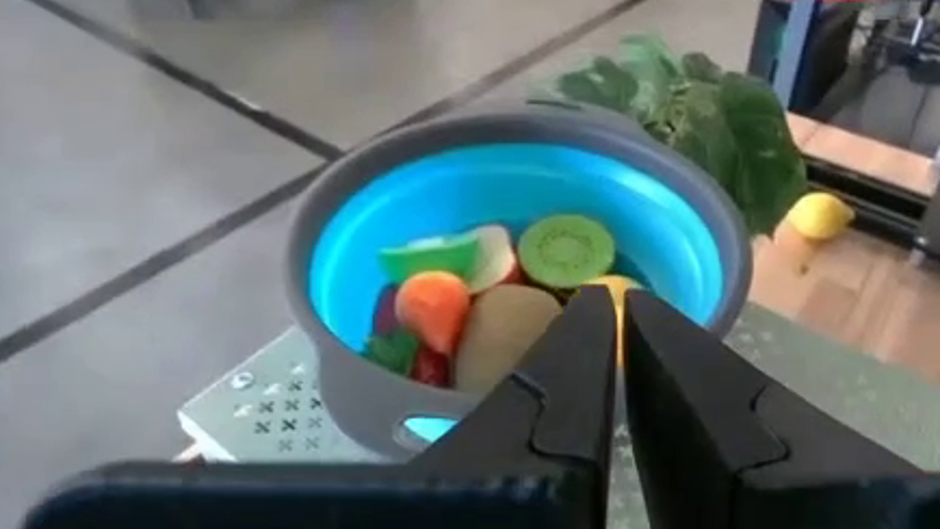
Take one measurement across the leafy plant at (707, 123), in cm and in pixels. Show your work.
Physical span ~ 15.4 cm
Opposite edges: (613, 58), (804, 190)
Span in the image = sqrt((804 - 613)**2 + (190 - 58)**2) = 232 px
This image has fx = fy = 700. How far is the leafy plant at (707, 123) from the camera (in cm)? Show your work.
Distance from the camera = focal length * physical span / span in the image = 700 * 15.4 / 232 = 46.5 cm
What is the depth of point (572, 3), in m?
3.51
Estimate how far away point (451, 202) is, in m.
0.38
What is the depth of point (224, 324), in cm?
170.5
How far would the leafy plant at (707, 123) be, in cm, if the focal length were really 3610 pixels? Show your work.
Distance from the camera = focal length * physical span / span in the image = 3610 * 15.4 / 232 = 239.6 cm
